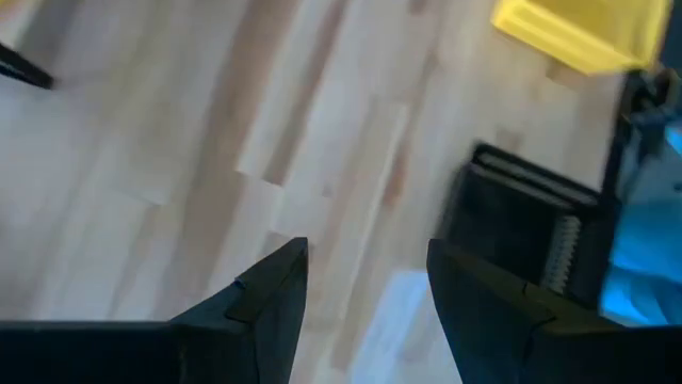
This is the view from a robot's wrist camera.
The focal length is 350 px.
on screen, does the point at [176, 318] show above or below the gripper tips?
below
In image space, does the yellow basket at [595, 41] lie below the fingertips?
no
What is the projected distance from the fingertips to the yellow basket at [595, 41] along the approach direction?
roughly 252 mm
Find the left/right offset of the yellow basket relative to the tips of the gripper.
223 mm right
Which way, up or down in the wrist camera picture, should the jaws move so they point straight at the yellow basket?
up
